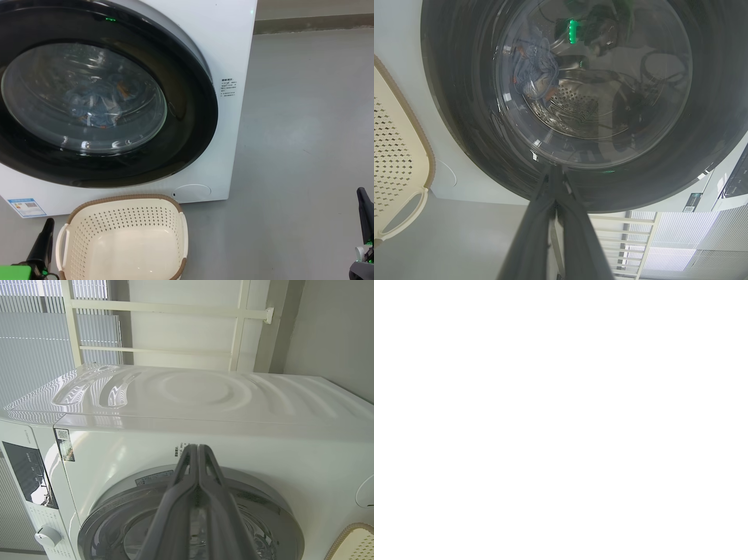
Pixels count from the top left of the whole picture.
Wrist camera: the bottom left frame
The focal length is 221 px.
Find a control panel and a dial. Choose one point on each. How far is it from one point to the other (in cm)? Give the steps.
Control panel: at (29, 473), depth ≈ 41.3 cm
Dial: at (48, 536), depth ≈ 48.9 cm
Gap across the image ≈ 15.8 cm
Depth gap = 48.9 - 41.3 = 7.6 cm
Straight-line distance = √(gap across the image² + depth gap²) = √(15.8² + 7.6²) = 17.5 cm
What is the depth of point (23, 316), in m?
1.19
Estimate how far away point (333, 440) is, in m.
0.40
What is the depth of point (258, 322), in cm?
122.2
